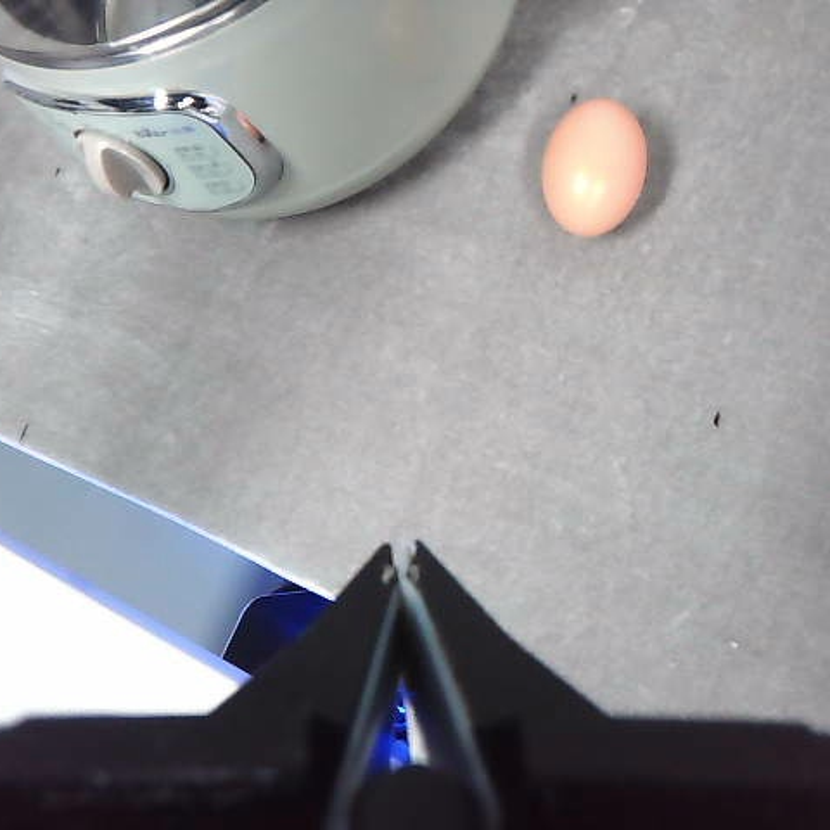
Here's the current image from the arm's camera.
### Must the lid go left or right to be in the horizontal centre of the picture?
right

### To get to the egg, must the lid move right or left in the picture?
right

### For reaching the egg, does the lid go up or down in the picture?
down

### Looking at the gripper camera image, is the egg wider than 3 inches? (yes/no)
no

